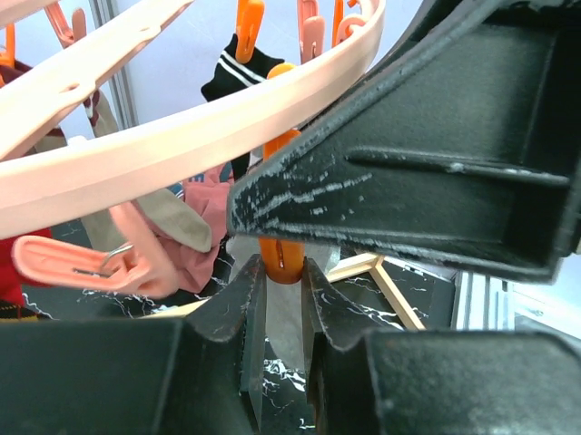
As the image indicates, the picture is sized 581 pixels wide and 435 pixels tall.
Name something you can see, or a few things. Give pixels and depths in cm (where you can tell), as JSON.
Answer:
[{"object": "hanger", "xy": [182, 136]}, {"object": "orange clip", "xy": [281, 258], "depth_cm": 13.3}]

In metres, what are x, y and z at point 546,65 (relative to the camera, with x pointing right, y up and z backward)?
(0.056, 0.034, -0.077)

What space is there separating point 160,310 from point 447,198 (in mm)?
490

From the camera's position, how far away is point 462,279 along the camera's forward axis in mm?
616

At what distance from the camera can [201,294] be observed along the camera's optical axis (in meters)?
0.53

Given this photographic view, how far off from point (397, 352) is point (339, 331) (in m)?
0.04

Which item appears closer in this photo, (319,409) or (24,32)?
(319,409)

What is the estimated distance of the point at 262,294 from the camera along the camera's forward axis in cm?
11.5

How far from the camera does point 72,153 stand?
72 mm

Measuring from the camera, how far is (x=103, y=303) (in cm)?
49.7

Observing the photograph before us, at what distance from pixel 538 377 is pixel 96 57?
0.16 metres

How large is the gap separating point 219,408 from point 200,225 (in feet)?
1.41

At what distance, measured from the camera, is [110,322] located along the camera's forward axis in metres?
0.03

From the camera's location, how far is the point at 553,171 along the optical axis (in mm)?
78

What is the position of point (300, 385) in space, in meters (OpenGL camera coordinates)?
(0.011, -0.213, -0.454)

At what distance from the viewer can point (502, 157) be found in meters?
0.08

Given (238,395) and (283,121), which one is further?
(283,121)

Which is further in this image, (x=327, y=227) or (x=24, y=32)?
(x=24, y=32)
